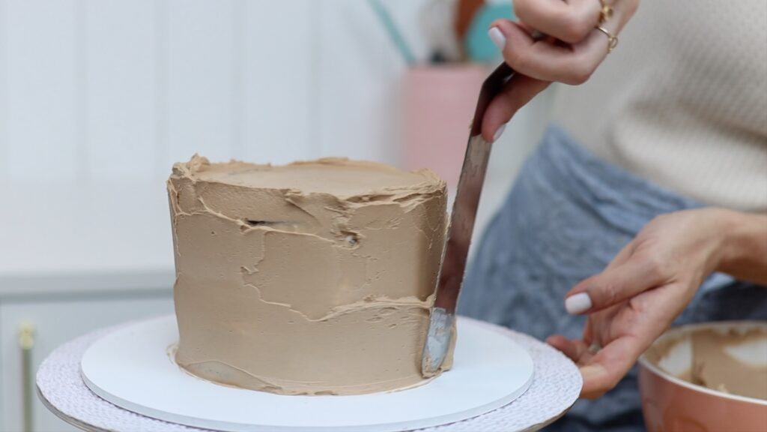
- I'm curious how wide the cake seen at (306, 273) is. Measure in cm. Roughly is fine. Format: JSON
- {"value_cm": 15}
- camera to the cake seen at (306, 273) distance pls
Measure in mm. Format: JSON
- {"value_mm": 766}
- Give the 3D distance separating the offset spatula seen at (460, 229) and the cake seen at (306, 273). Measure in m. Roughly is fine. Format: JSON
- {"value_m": 0.11}
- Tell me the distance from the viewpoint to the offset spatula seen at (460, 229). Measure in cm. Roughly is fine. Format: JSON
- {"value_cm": 81}
